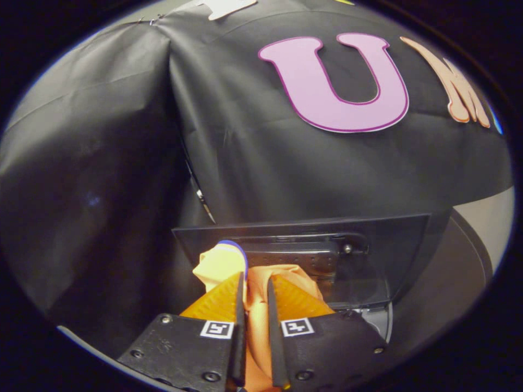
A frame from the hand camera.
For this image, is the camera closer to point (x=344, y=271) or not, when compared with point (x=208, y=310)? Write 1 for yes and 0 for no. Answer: 0
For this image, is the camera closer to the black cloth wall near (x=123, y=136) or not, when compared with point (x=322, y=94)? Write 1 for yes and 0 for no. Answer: 1
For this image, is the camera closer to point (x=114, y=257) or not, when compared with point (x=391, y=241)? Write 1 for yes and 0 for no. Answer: 0
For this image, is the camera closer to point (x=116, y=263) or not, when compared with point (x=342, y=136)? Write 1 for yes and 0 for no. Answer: 1
